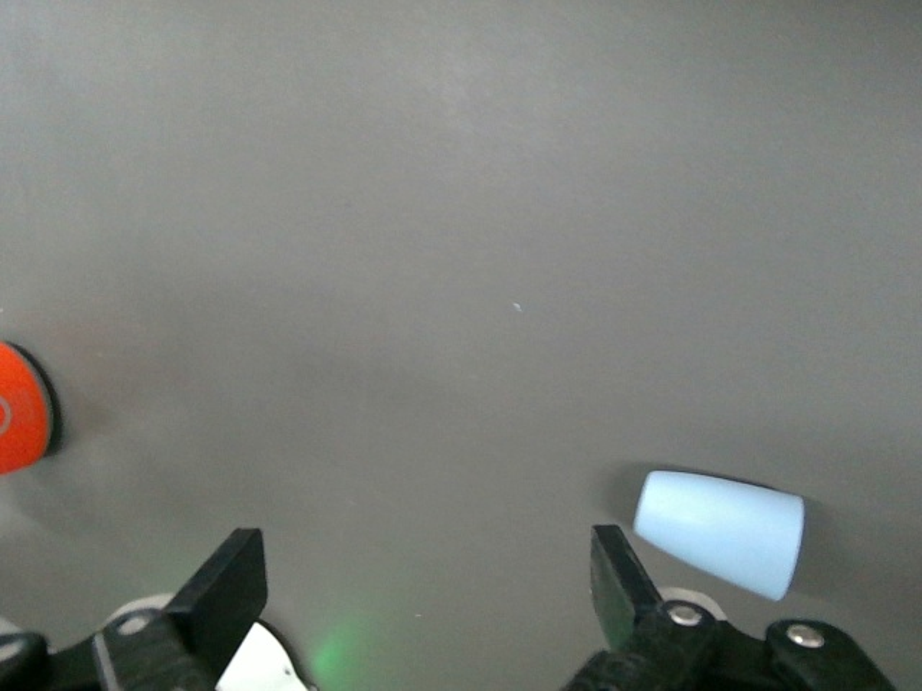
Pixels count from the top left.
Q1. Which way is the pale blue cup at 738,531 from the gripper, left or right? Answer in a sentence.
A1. Measured against the claw, the pale blue cup at 738,531 lies right.

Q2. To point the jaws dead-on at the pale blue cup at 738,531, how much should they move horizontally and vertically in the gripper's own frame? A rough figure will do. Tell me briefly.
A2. Shift 20 centimetres to the right and 8 centimetres down.

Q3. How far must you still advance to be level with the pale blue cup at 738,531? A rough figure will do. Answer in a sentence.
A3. Along the gripper's pointing direction, the pale blue cup at 738,531 lies ahead of the fingertips by 22 centimetres.

